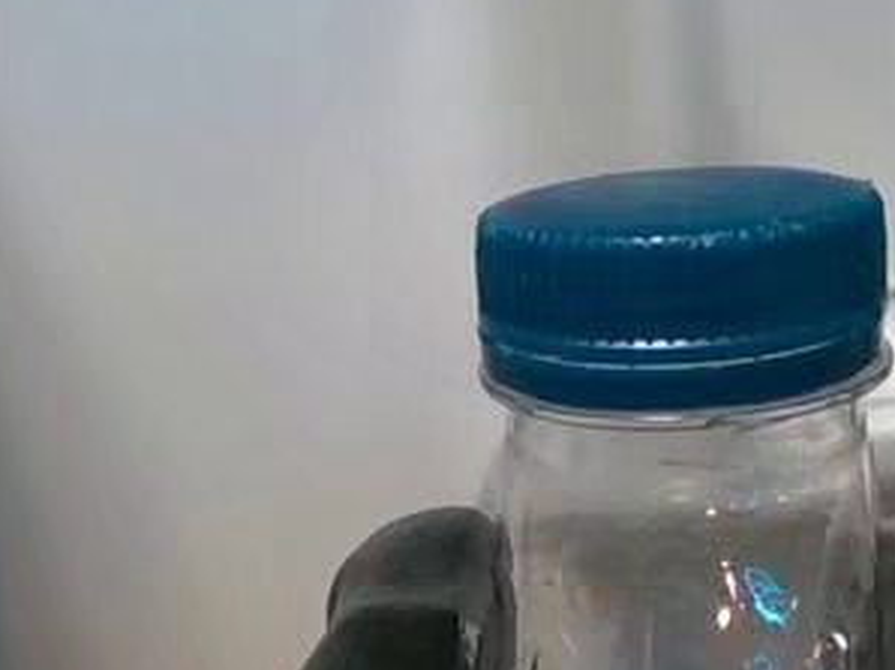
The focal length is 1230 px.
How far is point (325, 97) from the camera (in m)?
0.173
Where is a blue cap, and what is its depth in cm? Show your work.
Position in the image: (680, 283)
Edge pixels: (480, 301), (888, 280)
Apparent size = √((888 - 480)² + (301 - 280)²) = 409 px
Physical size ≈ 2.7 cm
Depth = focal length × physical size / apparent size = 1230 × 2.7 / 409 = 8.1 cm
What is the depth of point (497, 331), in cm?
8.2
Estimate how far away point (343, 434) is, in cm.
18.5
